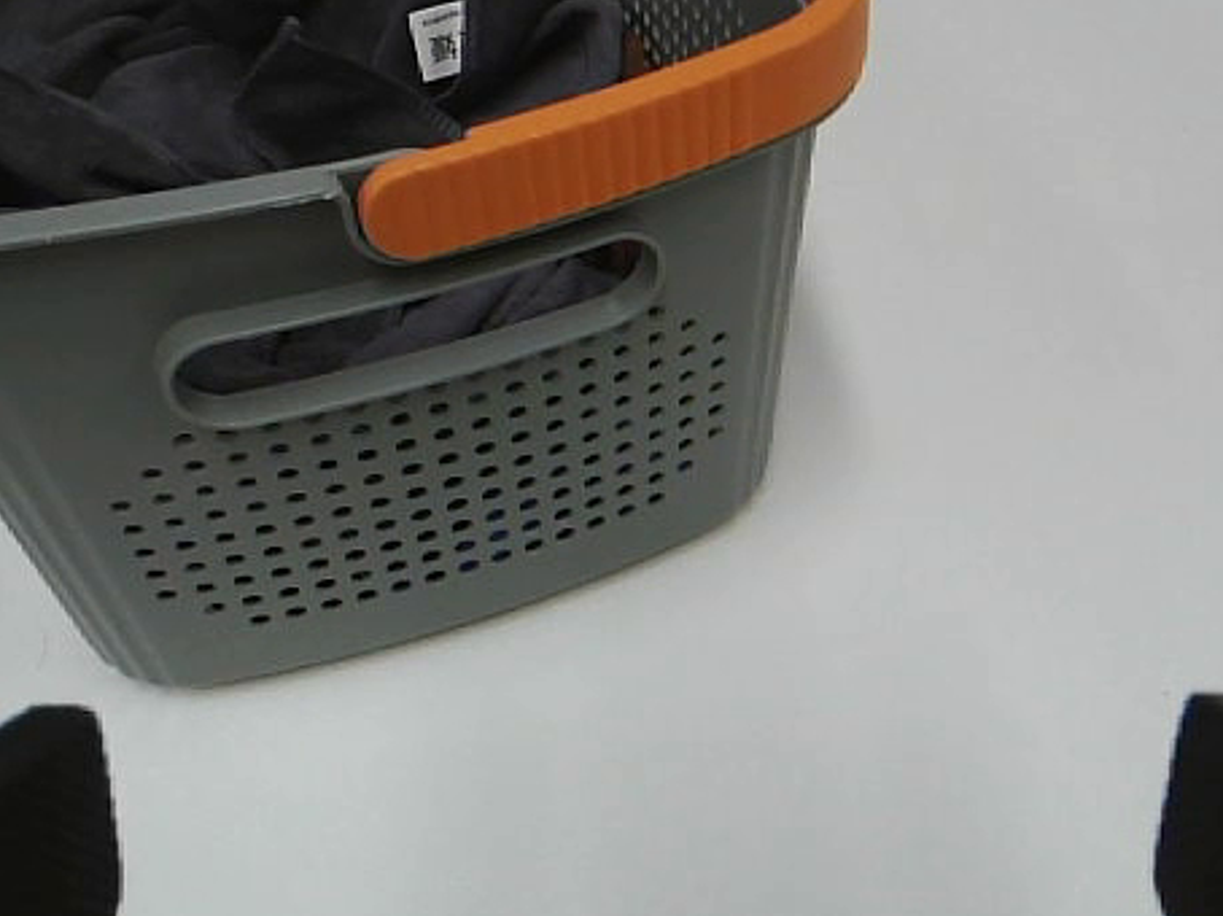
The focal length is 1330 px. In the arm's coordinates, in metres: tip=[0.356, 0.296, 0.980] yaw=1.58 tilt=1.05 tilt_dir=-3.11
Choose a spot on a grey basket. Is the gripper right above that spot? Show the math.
Grey basket: at (432, 478)
Where the gripper would land: below the image
Gap right in the image: about -0.057 m
Gap up in the image: about 0.167 m
Image right, in the arm's axes = (cos(yaw), sin(yaw)) = (cos(1.58), sin(1.58)) = (-0.009, 1.000)
Image up, in the arm's axes = (-sin(yaw), cos(yaw)) = (-1.000, -0.009)
Move = gap right * image right + gap up * image up = -0.057 * (-0.009, 1.000) + 0.167 * (-1.000, -0.009) = (-0.166, -0.059) m
Target = tip + move = (0.356, 0.296) + (-0.166, -0.059) = (0.190, 0.237) m
Length of the move = sqrt((-0.166)^2 + (-0.059)^2) = 0.176 m
Lined up (within 0.02 m)? 0.176 >= 0.02, so no
